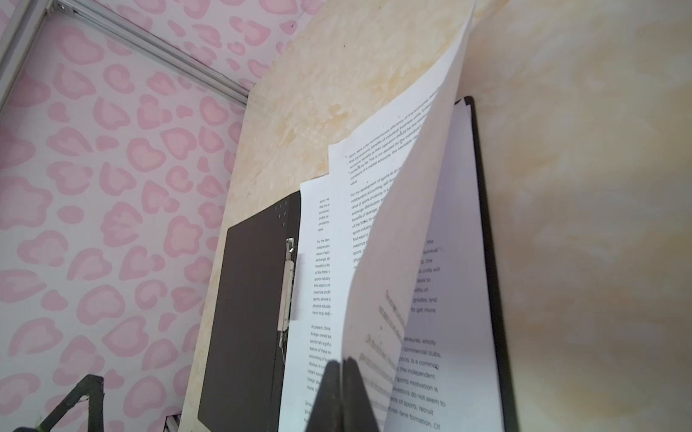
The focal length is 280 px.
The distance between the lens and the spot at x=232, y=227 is 53.2 centimetres.
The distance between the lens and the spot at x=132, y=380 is 54.4 centimetres.
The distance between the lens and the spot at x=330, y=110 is 36.6 centimetres.
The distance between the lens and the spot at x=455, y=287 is 18.1 centimetres.
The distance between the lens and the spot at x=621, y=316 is 12.8 centimetres.
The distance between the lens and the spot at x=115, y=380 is 52.8 centimetres.
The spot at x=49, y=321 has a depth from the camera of 48.0 centimetres.
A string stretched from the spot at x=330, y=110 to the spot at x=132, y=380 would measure 62.6 centimetres.
